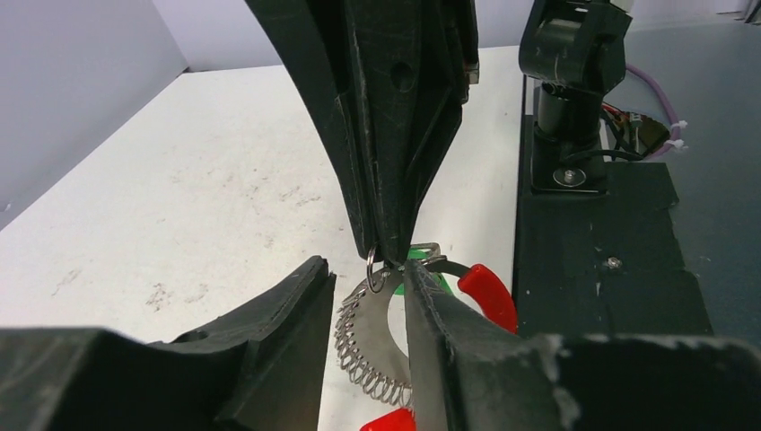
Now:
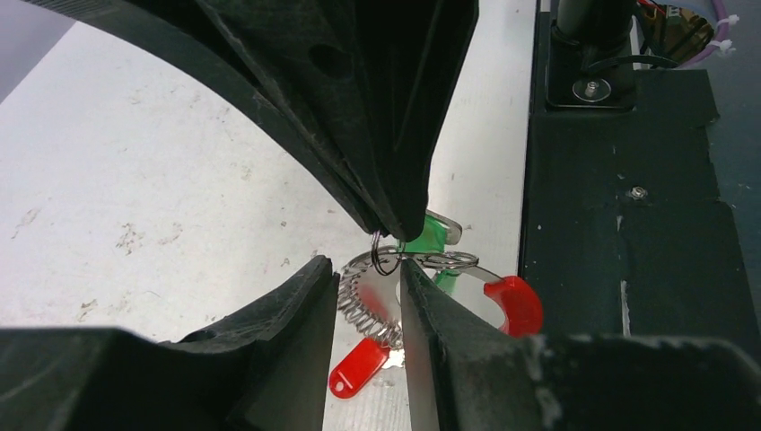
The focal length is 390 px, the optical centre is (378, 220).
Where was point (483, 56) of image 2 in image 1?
[477, 149]
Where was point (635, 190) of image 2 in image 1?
[611, 260]
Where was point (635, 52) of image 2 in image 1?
[605, 147]
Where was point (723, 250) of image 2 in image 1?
[692, 313]
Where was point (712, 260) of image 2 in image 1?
[683, 322]
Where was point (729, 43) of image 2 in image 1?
[681, 142]
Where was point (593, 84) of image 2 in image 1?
[570, 172]
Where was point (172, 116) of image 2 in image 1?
[207, 193]
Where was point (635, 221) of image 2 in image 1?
[612, 287]
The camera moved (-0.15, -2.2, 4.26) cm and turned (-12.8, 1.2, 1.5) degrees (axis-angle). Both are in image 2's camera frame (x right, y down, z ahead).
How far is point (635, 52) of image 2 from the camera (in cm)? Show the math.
In image 1: (605, 147)
Lens distortion: small
Corrected for the turn = (605, 147) rotated by (12.8, -1.2, -1.5) degrees = (607, 46)
Disparity in x = 607 - 635 = -28 px
Pixels from centre = 607 - 378 = 229 px
Depth = (focal length * move right - pixels from centre * move ahead) / disparity = (390 * (-0.15) - 229 * 4.26) / (-28) = (-58.5 - 975.54) / (-28) = -1034.04 / (-28) = 36.9 cm
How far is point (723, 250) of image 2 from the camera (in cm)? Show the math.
In image 1: (692, 313)
Lens distortion: small
Corrected for the turn = (692, 313) rotated by (12.8, -1.2, -1.5) degrees = (672, 216)
Disparity in x = 672 - 723 = -51 px
Pixels from centre = 672 - 378 = 294 px
Depth = (focal length * move right - pixels from centre * move ahead) / disparity = (390 * (-0.15) - 294 * 4.26) / (-51) = (-58.5 - 1252.44) / (-51) = -1310.94 / (-51) = 25.7 cm
